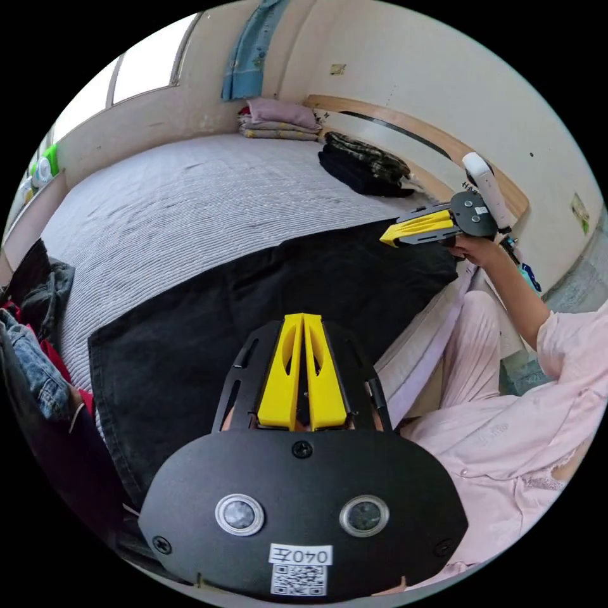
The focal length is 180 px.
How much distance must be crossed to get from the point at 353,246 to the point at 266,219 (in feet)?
0.844

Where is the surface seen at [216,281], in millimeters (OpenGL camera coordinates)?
(-160, 53, -299)

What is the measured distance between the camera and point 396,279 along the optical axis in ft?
1.324

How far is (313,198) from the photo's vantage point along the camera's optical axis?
62.0 centimetres

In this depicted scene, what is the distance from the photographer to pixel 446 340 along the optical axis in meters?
0.418

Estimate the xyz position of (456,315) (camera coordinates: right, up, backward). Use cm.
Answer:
(51.8, -1.8, -48.1)

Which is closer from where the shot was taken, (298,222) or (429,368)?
(429,368)

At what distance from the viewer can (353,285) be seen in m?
0.367

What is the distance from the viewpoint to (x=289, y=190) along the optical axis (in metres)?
0.619

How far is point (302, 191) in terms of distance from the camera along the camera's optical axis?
2.101 ft

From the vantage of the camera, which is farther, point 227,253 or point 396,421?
point 227,253

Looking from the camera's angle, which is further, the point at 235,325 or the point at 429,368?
the point at 429,368

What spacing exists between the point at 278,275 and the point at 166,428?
0.310 m

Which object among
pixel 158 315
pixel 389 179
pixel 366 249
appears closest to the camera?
pixel 158 315

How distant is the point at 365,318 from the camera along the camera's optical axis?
1.104ft

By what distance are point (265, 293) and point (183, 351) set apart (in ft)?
0.539

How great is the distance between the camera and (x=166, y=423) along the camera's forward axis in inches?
6.64

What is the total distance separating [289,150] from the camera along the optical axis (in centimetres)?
106.2

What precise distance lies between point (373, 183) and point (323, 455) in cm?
105.3

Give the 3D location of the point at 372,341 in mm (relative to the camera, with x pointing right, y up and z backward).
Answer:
(125, -57, -318)

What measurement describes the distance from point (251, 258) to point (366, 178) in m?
0.800

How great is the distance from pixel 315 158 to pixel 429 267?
1.183 metres

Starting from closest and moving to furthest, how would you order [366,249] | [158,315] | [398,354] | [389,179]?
1. [158,315]
2. [398,354]
3. [366,249]
4. [389,179]
